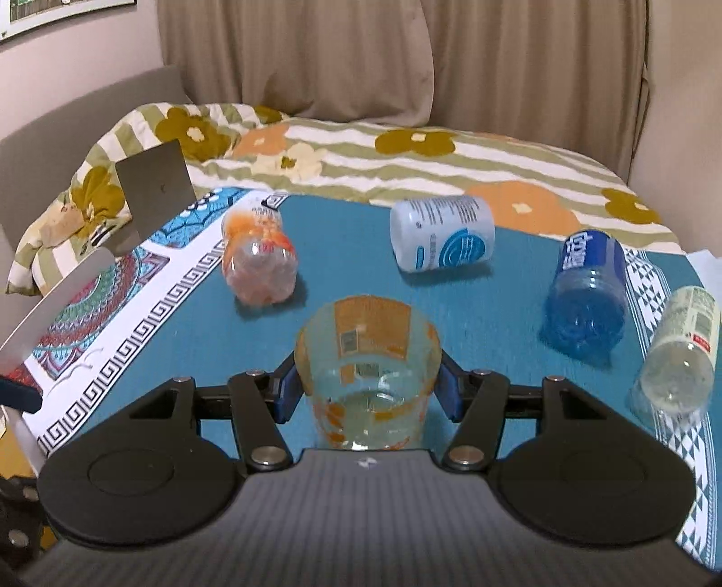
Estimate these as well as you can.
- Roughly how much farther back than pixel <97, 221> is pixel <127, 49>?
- roughly 23.2 cm
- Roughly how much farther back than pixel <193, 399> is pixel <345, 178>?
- roughly 81.0 cm
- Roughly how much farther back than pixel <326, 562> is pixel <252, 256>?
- roughly 19.6 cm
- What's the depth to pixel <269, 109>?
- roughly 140.7 cm
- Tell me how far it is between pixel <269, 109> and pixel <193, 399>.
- roughly 163.1 cm
